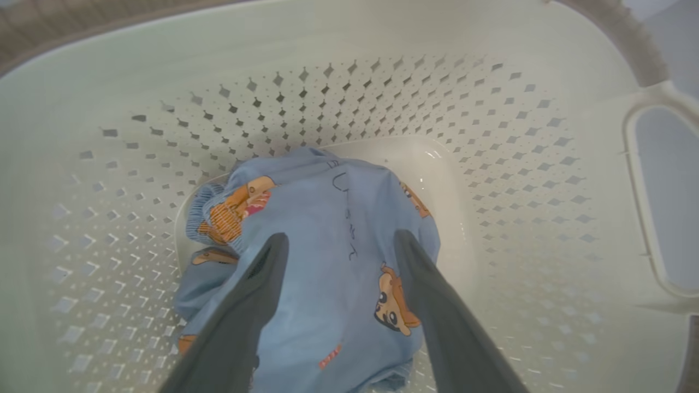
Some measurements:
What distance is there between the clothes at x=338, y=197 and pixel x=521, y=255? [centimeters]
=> 15.2
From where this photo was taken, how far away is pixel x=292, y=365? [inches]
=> 5.9
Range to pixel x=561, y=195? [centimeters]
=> 16.9
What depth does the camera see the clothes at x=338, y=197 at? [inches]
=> 6.3
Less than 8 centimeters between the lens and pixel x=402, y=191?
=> nope
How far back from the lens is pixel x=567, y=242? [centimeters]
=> 17.1
